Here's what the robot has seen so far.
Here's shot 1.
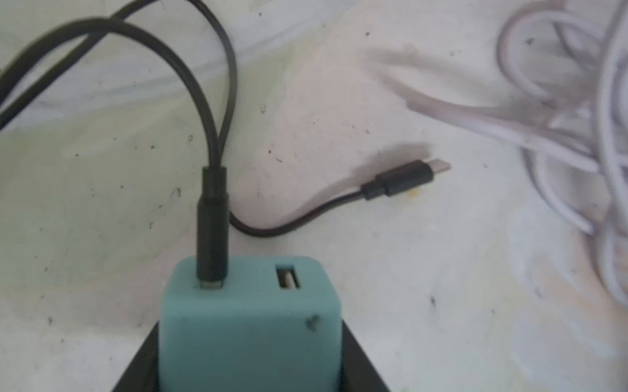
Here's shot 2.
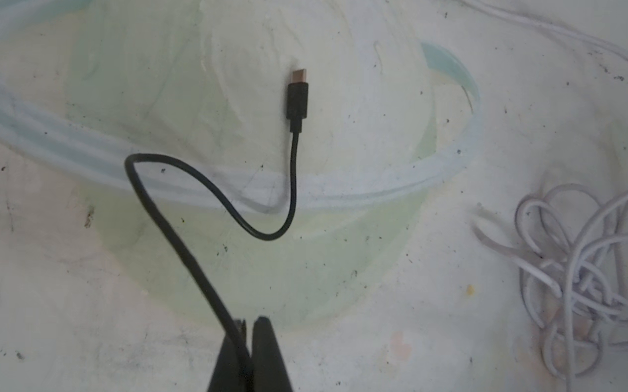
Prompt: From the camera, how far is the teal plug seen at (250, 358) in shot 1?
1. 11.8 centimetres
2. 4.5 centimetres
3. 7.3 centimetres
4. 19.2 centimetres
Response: 3

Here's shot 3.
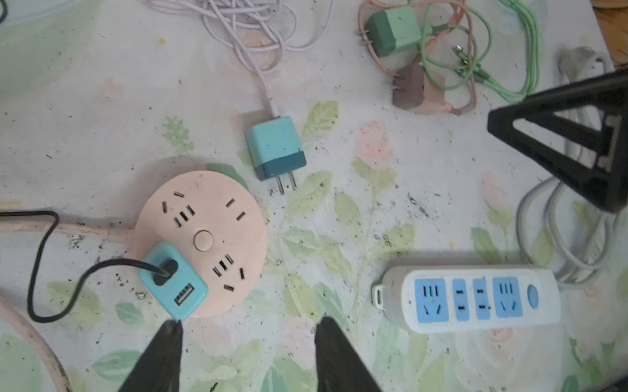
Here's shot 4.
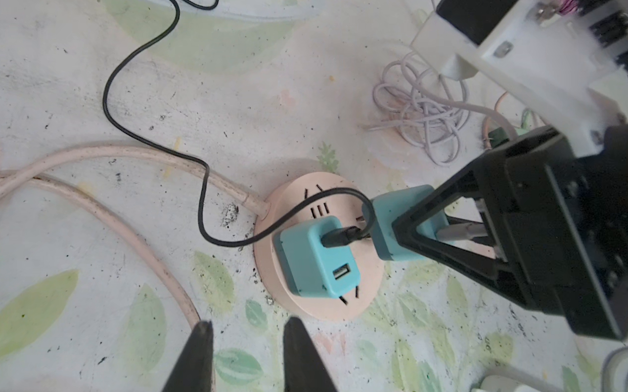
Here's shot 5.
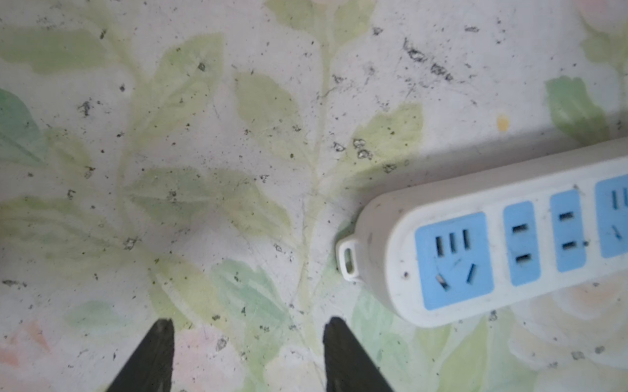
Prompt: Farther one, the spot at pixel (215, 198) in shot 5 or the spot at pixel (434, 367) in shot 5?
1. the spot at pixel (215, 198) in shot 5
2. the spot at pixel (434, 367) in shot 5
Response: 2

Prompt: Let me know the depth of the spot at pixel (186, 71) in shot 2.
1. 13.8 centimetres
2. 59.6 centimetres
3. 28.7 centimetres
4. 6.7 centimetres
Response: 1

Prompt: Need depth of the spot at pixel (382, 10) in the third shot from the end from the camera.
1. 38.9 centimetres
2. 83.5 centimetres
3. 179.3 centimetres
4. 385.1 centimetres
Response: 1

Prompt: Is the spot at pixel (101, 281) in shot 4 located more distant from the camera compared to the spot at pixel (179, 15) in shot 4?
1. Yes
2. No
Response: 2

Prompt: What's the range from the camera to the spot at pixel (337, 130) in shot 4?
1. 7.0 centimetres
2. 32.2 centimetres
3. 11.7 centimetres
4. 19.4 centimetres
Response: 2

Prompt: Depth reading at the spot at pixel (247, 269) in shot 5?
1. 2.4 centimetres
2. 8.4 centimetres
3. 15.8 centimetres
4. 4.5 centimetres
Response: 3

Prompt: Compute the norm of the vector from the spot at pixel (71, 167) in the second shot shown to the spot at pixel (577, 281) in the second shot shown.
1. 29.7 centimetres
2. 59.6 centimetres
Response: 1

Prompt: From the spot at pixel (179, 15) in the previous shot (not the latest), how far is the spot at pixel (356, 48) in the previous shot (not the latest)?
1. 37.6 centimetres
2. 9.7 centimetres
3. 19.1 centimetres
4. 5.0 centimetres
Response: 3

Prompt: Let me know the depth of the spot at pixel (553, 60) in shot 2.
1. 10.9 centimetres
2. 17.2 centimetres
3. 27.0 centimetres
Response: 3

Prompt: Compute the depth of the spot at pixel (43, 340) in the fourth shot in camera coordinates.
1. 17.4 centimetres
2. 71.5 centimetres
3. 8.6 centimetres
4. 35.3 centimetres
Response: 1

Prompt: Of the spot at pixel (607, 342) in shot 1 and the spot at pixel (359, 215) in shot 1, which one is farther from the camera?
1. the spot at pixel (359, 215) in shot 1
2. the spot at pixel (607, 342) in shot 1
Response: 2

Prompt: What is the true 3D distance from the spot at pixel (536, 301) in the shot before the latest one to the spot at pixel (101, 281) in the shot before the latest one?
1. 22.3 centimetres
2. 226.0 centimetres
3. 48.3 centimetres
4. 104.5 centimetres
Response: 1

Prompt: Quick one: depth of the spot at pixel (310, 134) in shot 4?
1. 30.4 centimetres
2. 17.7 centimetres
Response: 1

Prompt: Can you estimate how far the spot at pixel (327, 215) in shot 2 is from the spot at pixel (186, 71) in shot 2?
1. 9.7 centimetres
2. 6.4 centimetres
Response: 1

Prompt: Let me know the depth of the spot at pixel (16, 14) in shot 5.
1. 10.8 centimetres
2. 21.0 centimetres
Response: 1

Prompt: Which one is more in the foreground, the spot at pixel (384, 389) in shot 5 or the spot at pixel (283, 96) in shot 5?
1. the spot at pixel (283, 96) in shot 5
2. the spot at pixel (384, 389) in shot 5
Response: 2

